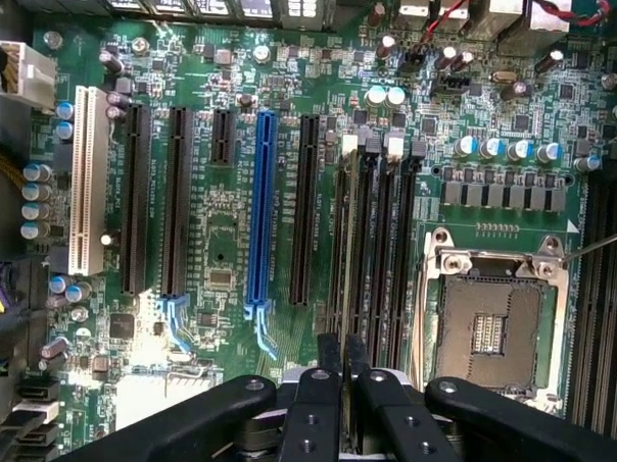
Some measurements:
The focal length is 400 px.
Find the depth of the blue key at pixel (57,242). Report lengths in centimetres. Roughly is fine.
can't see any blue key
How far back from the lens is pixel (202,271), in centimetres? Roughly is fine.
19
